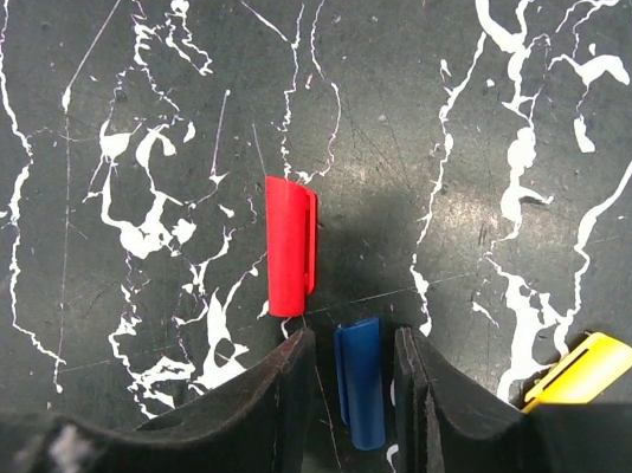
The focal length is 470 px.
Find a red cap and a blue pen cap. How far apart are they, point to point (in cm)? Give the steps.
Red cap: at (290, 202), depth ≈ 13.6 cm
Blue pen cap: at (356, 342), depth ≈ 14.4 cm
Gap in the image plane ≈ 4.6 cm
Depth gap = 14.4 - 13.6 = 0.8 cm
Distance = √(gap in the image plane² + depth gap²) = √(4.6² + 0.8²) = 4.7 cm
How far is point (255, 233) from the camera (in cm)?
14.8
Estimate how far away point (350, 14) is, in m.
0.139
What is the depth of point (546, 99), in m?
0.142
